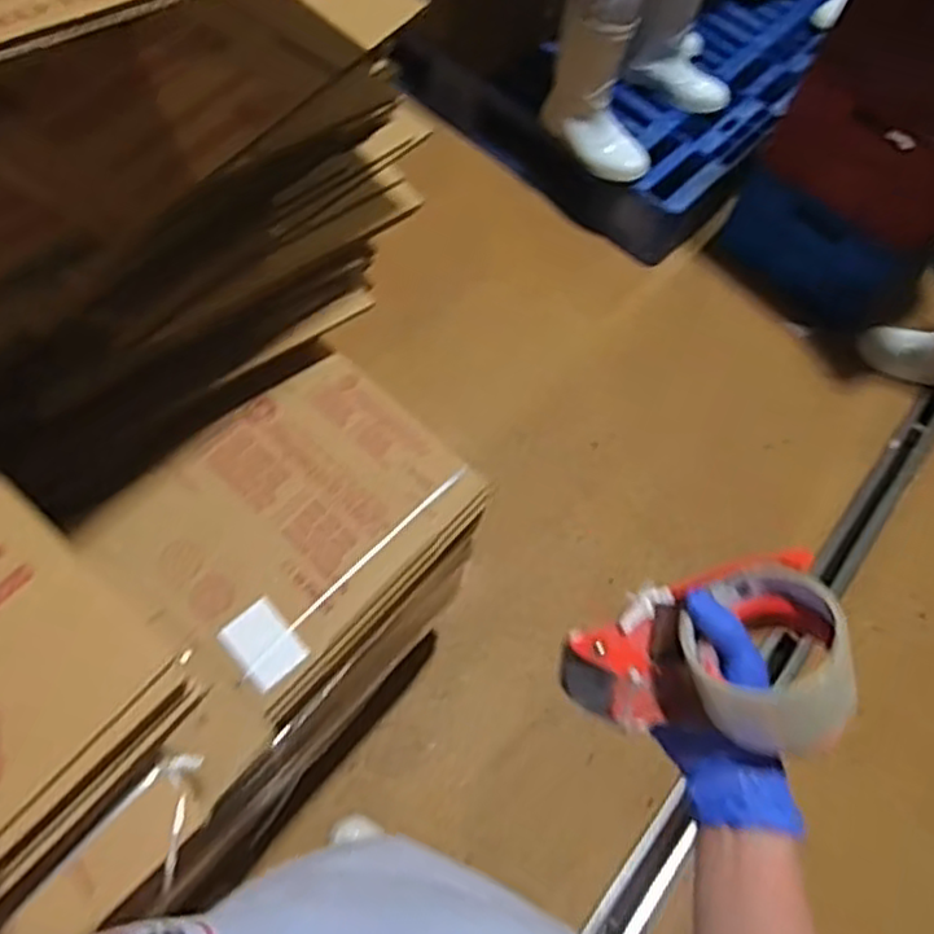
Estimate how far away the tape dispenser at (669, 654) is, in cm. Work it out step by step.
Edges: (559, 654), (852, 654)
Real size ≈ 16.3 cm
Size in pixels = 852 − 559 = 293 px
Focal length ≈ 820 px
Distance = focal length × real size ÷ size in pixels = 820 × 16.3 ÷ 293 = 45.6 cm
